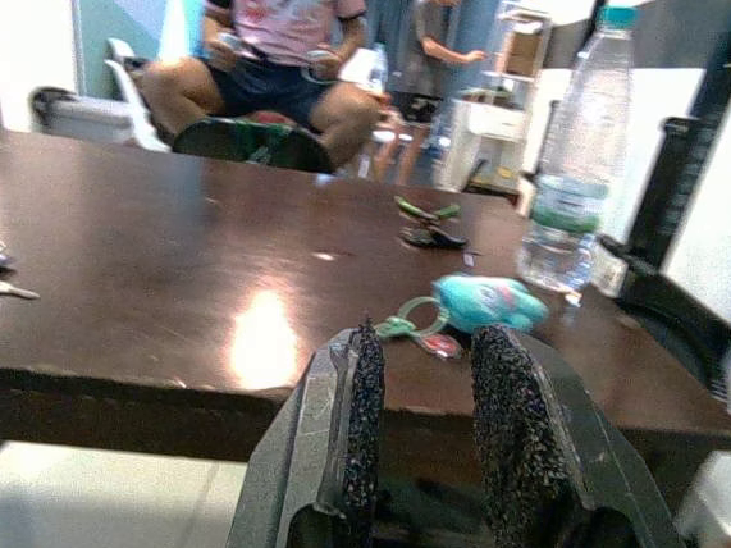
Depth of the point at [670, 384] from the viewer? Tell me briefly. Close to 40.0 centimetres.
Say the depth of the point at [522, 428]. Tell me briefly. Around 7.7 centimetres.
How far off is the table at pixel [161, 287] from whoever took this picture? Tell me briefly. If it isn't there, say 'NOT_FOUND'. About 45.3 centimetres.
